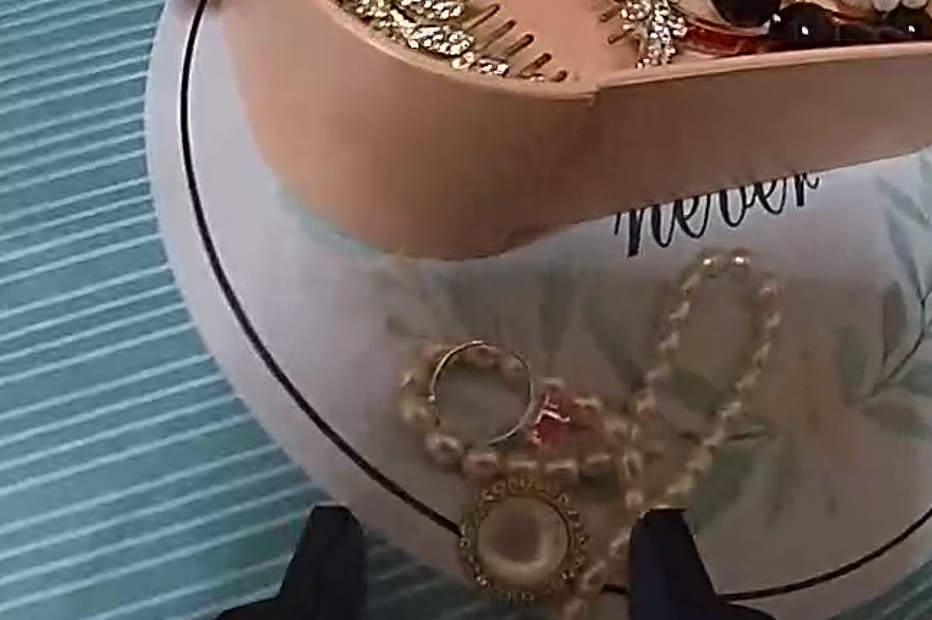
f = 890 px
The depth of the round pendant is 136 mm.
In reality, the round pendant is 20 mm wide.
